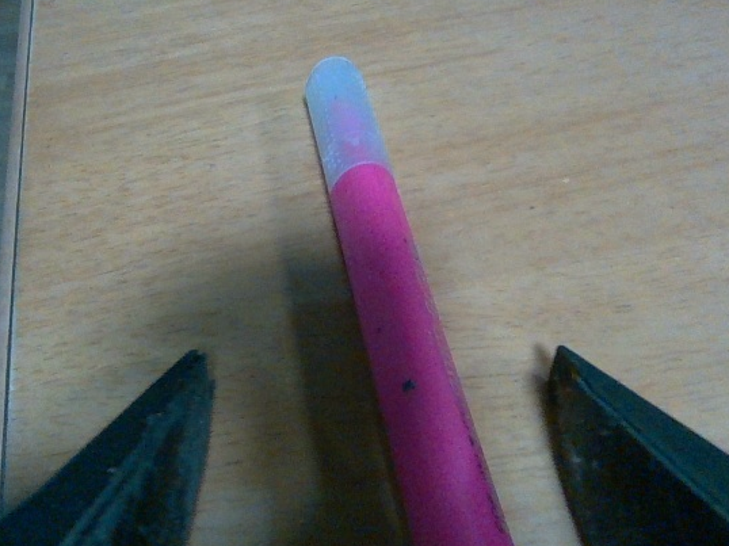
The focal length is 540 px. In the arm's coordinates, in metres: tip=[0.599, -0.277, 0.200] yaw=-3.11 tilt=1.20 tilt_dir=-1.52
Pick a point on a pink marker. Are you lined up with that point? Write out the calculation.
Pink marker: at (462, 543)
Spot straight below the gripper: (373, 365)
Gap right in the image ≈ 0.011 m
Gap up in the image ≈ -0.030 m
Image right, in the arm's axes = (cos(yaw), sin(yaw)) = (cos(-3.11), sin(-3.11)) = (-1.000, -0.032)
Image up, in the arm's axes = (-sin(yaw), cos(yaw)) = (0.032, -1.000)
Move = gap right · image right + gap up · image up = 0.011 · (-1.000, -0.032) + (-0.030) · (0.032, -1.000) = (-0.012, 0.030) m
Target = tip + move = (0.599, -0.277) + (-0.012, 0.030) = (0.587, -0.247) m
Length of the move = √((-0.012)² + 0.030²) = 0.032 m
Lined up (within 0.02 m)? 0.032 ≥ 0.02, so no
